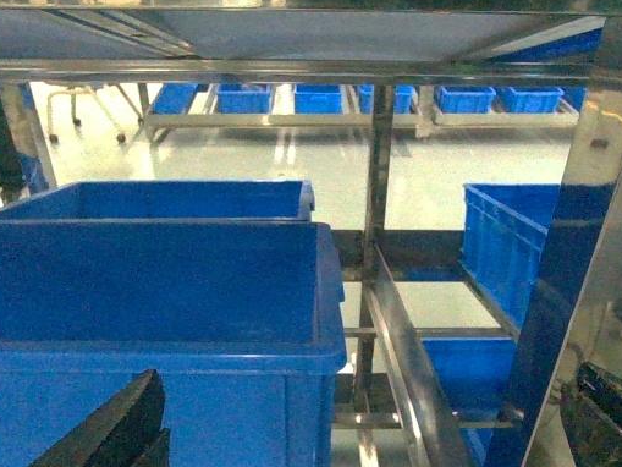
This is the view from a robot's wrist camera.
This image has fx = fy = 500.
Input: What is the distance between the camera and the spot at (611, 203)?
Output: Roughly 7.2in from the viewpoint.
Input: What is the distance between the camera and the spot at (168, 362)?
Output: Roughly 11.3in from the viewpoint.
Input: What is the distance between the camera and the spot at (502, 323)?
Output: Roughly 30.8in from the viewpoint.
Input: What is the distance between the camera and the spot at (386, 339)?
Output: Roughly 28.6in from the viewpoint.
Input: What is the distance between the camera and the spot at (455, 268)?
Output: Roughly 39.0in from the viewpoint.
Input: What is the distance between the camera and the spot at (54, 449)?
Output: Roughly 3.1in from the viewpoint.
